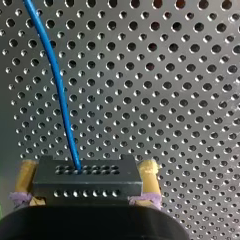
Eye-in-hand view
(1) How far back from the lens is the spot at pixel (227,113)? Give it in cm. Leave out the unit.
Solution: 34.5
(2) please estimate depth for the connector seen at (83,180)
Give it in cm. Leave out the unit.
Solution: 11.1
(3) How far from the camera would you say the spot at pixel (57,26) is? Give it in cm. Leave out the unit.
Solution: 29.1
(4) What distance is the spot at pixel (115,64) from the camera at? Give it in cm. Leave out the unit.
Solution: 31.2
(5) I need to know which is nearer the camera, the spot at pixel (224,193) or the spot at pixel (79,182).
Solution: spot at pixel (79,182)
